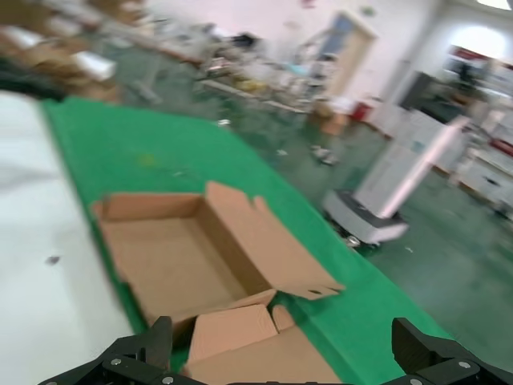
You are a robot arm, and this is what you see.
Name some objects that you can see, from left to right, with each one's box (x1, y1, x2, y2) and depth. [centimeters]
open cardboard box: [0, 26, 119, 103]; 150.7 cm
green tablecloth: [42, 99, 448, 385]; 68.6 cm
open cardboard box: [94, 182, 343, 330]; 52.5 cm
open cardboard box: [184, 305, 341, 385]; 41.7 cm
open cardboard box: [308, 101, 348, 136]; 556.0 cm
red bucket: [350, 102, 373, 122]; 649.9 cm

